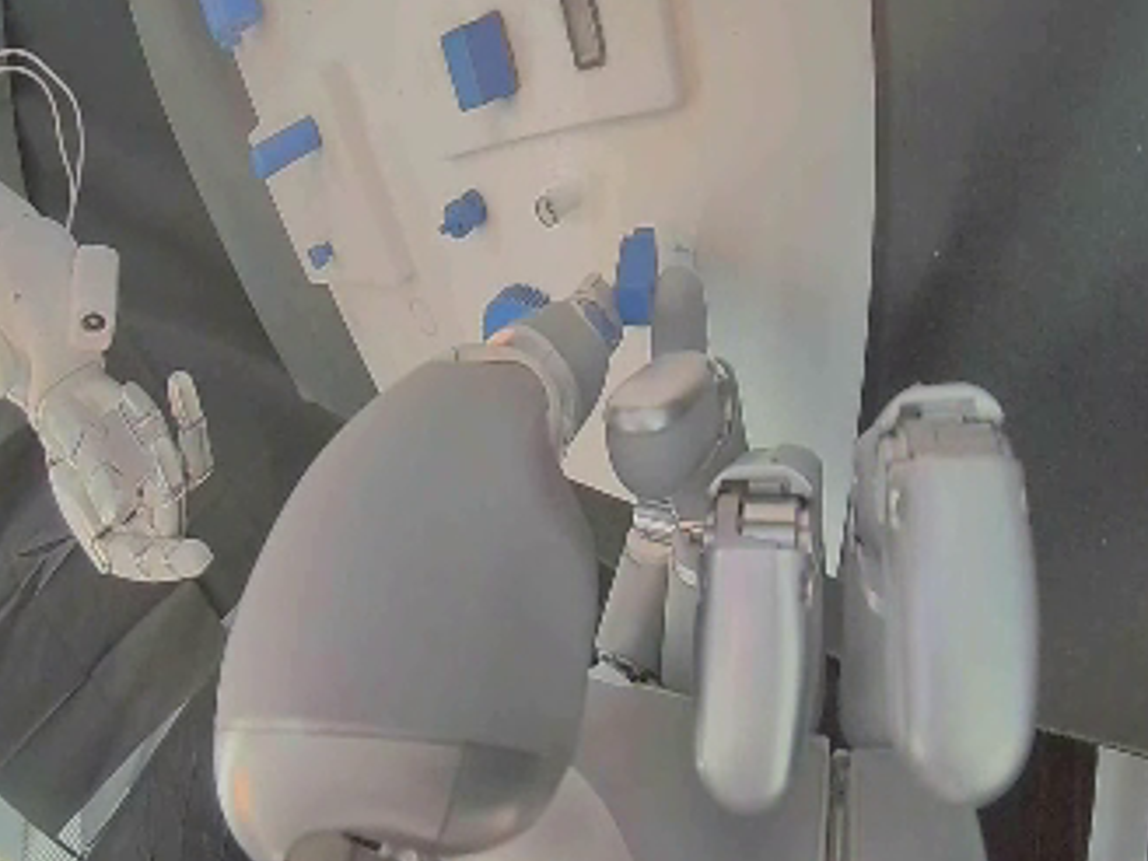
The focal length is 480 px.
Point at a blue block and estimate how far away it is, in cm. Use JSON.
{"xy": [481, 54], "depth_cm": 13.1}
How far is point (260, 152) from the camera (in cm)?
20.2
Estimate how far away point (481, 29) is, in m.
0.13
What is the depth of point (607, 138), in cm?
14.7
